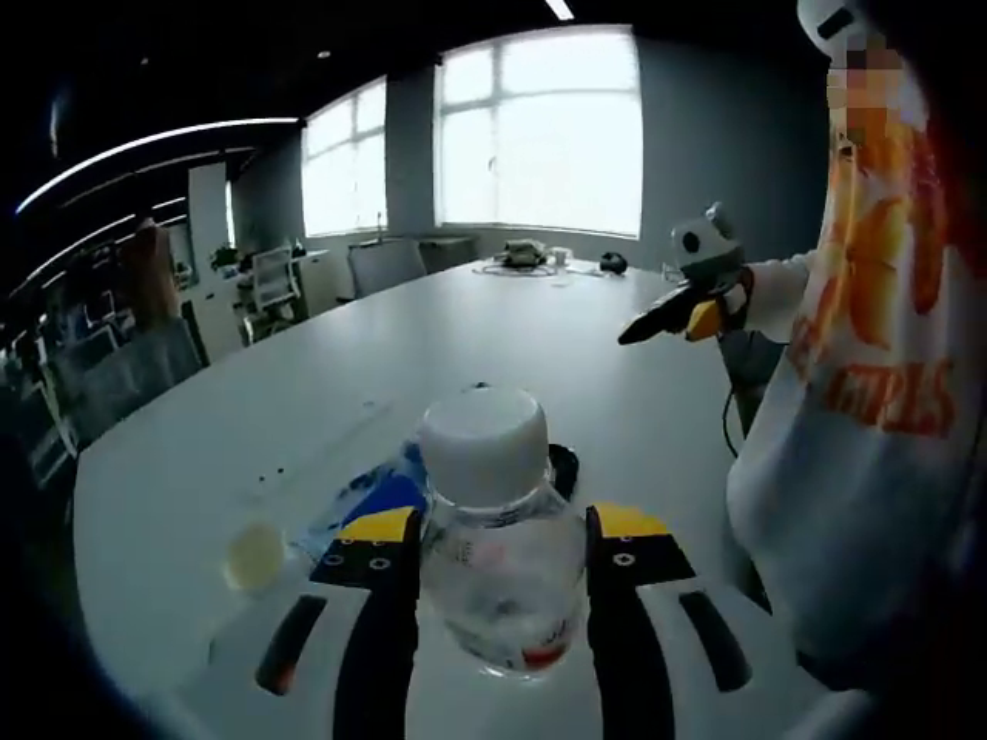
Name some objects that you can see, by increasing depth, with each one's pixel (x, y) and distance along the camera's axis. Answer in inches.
- black round object: [565, 464], 14.7 in
- office chair: [377, 265], 55.3 in
- black round object: [614, 262], 59.8 in
- office chair: [438, 253], 90.6 in
- office chair: [275, 287], 99.4 in

